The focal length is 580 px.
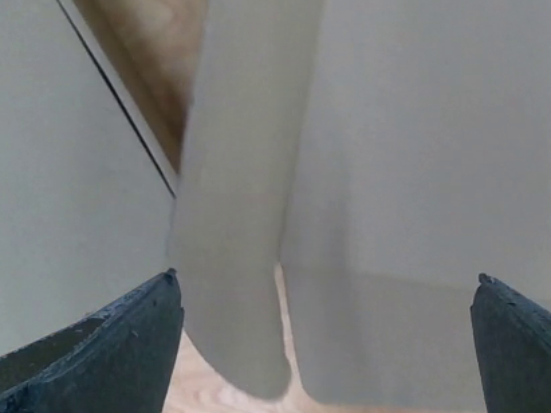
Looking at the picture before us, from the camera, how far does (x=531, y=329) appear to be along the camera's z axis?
0.103 meters

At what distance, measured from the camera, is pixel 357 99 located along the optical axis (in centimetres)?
31.0

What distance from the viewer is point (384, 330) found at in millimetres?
293

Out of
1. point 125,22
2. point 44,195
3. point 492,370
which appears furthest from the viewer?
point 125,22

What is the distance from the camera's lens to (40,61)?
10.53 inches

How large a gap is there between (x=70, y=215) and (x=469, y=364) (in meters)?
0.204

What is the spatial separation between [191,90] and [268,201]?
0.244 feet

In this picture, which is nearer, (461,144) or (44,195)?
(44,195)

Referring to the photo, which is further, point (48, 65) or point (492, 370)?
point (48, 65)

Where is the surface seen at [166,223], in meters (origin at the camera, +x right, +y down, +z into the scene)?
(-0.046, 0.007, 0.257)

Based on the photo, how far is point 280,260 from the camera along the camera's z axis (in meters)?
0.310

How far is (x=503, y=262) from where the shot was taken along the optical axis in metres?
0.296

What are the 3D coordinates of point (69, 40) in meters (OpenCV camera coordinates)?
(-0.090, -0.073, 0.266)

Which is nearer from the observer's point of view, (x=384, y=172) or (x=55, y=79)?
(x=55, y=79)

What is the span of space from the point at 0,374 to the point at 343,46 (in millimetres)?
261

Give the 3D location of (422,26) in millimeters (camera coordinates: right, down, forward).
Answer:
(80, -97, 307)

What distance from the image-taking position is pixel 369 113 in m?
0.308

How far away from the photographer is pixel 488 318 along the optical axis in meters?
0.130

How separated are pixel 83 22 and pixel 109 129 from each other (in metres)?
0.049

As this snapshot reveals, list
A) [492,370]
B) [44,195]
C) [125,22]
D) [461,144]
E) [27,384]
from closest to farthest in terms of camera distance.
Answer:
1. [27,384]
2. [492,370]
3. [44,195]
4. [461,144]
5. [125,22]

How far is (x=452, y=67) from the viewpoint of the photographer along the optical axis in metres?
0.304

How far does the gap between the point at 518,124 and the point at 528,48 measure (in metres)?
0.041

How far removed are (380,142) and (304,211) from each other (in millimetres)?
54
